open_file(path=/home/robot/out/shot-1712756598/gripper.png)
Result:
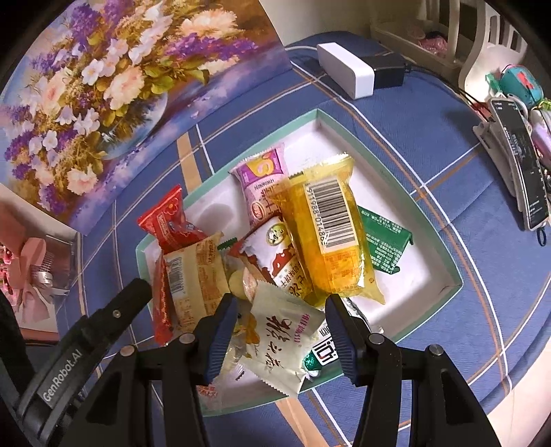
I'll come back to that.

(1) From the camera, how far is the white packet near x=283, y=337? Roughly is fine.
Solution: Approx. 138mm.
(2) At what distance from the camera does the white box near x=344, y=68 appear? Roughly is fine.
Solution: Approx. 193mm.
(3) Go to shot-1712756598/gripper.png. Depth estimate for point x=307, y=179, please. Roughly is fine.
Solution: Approx. 145mm.
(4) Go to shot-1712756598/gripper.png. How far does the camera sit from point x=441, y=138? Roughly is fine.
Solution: Approx. 177mm.
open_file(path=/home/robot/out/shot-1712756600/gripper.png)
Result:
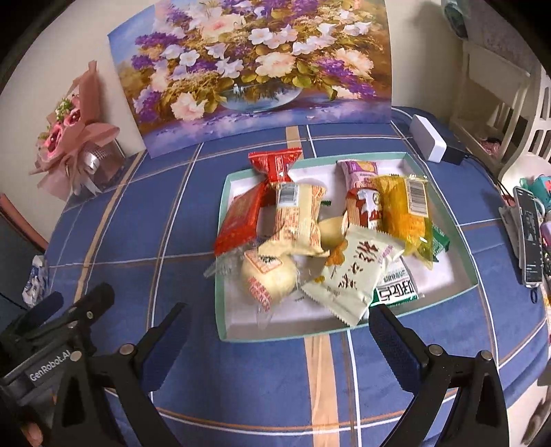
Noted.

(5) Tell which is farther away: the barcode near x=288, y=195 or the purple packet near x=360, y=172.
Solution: The purple packet.
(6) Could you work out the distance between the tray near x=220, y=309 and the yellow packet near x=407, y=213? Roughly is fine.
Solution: Approx. 210mm.
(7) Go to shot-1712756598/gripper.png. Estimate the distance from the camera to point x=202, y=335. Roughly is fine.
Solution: Approx. 77mm.
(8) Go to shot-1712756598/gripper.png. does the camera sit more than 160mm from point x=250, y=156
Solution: Yes.
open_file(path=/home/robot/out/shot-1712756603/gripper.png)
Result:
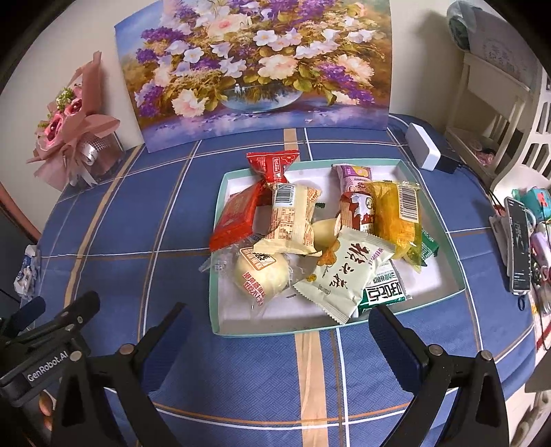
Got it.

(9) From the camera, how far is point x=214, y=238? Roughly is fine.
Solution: Approx. 231mm.
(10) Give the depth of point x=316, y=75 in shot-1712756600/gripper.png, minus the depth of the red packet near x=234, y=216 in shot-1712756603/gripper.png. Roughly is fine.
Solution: 76mm.
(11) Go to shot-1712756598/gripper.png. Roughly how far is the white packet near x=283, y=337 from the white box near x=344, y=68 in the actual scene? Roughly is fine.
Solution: Approx. 305mm.
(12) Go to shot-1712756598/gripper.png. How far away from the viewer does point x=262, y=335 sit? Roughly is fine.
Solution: Approx. 148mm.
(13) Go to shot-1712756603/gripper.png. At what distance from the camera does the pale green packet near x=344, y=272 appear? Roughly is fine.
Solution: Approx. 187mm.
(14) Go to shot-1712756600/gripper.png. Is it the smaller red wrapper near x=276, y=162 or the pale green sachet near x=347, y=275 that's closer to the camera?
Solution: The pale green sachet.
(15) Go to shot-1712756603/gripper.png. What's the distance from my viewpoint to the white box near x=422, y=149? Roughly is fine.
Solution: Approx. 307mm.
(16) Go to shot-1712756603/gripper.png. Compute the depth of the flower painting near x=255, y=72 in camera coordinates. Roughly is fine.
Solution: Approx. 319mm.
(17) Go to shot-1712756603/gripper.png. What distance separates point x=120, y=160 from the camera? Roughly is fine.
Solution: Approx. 456mm.
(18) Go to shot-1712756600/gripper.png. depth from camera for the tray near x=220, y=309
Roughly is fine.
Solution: Approx. 204mm.
